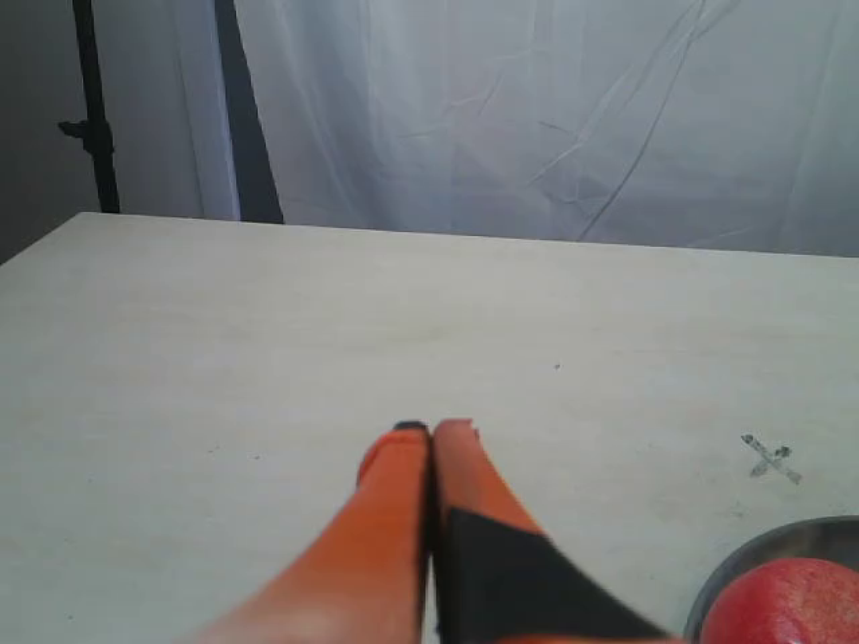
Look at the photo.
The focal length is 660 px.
Relative to the gripper, the apple seen at (x=785, y=608) is on the right.
In the tool frame, the up-or-down offset from the tool line to the apple seen at (x=785, y=608) is 136 mm down.
The approach-axis offset between the TCP and the apple seen at (x=785, y=608) is 100 mm.
